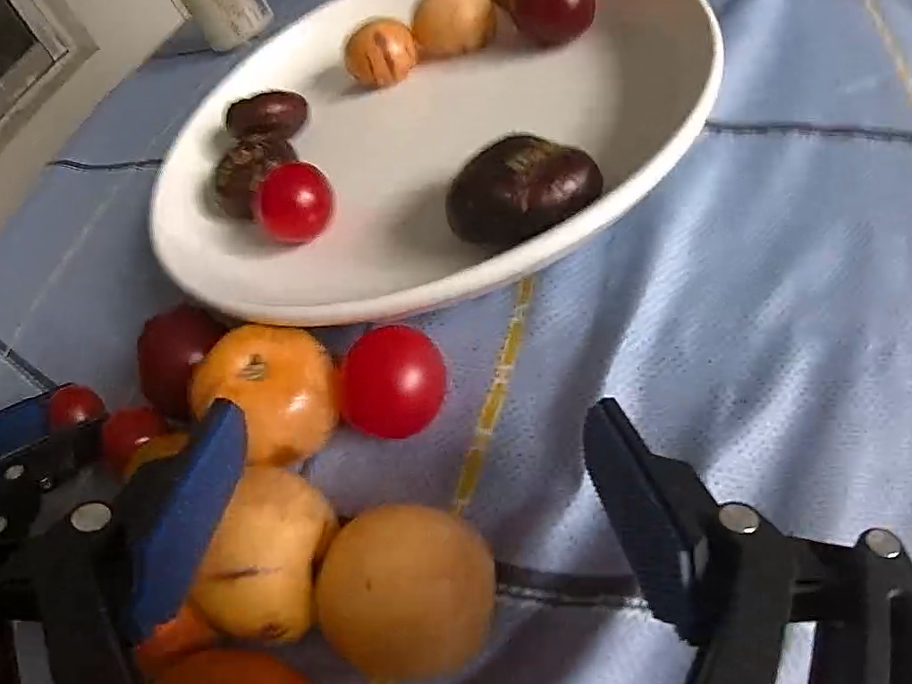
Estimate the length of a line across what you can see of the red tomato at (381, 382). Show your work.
Actual size ≈ 2.9 cm
Opposite edges: (340, 382), (447, 382)
Size in pixels = 447 - 340 = 107 px
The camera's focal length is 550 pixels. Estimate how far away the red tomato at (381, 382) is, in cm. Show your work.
Depth = focal length * actual size / size in pixels = 550 * 2.9 / 107 = 14.9 cm
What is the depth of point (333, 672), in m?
0.12
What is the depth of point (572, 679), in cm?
9.4
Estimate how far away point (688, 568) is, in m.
0.06
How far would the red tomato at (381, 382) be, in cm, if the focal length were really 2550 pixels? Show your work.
Depth = focal length * actual size / size in pixels = 2550 * 2.9 / 107 = 69.1 cm
